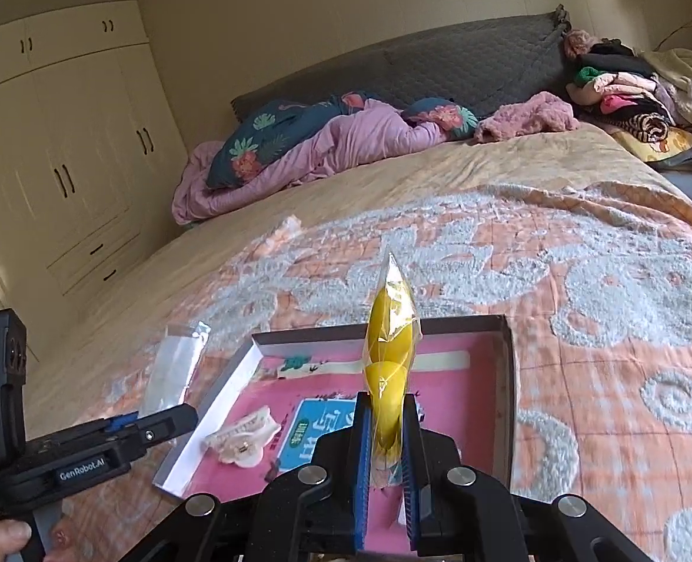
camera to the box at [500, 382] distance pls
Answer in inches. 11.3
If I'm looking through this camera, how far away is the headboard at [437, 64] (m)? 1.687
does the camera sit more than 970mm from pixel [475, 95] yes
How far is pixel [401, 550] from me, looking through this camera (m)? 0.188
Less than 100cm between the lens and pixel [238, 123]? no
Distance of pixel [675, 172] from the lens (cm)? 94.2
